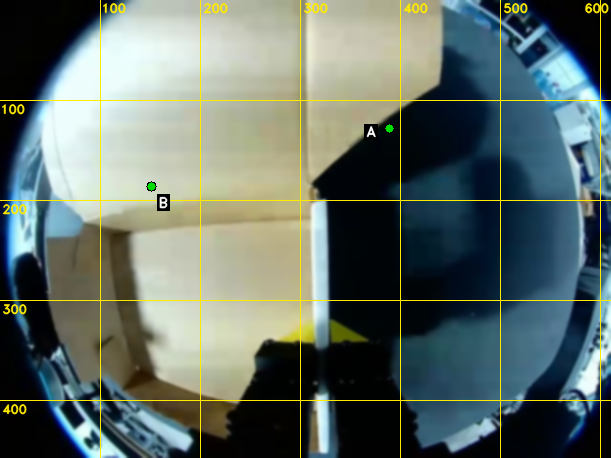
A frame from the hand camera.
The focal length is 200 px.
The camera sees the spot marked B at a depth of 11.5cm.
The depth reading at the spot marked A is 10.7cm.
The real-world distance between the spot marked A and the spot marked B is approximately 18.3cm.
